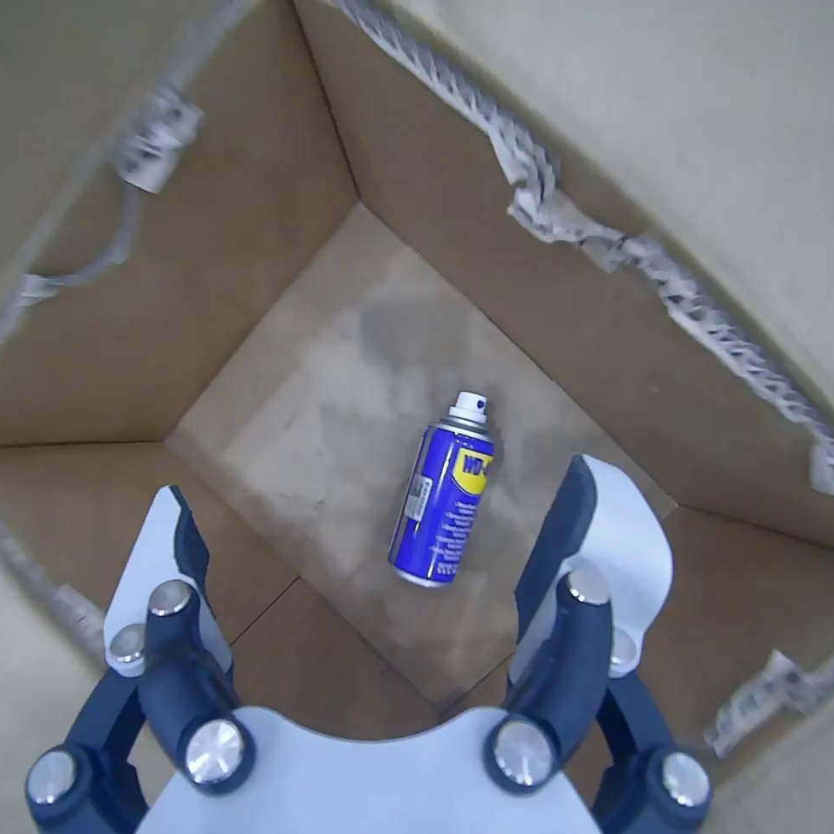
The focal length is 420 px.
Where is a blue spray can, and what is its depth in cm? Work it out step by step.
Pixel: (444, 494)
Edge pixels: (417, 584), (475, 392)
Size in the image = sqrt((475 - 417)^2 + (584 - 392)^2) = 201 px
Real size ≈ 11.6 cm
Depth = focal length * real size / size in the image = 420 * 11.6 / 201 = 24.2 cm
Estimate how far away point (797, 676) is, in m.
0.124
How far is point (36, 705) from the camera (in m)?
0.152
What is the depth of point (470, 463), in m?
0.233
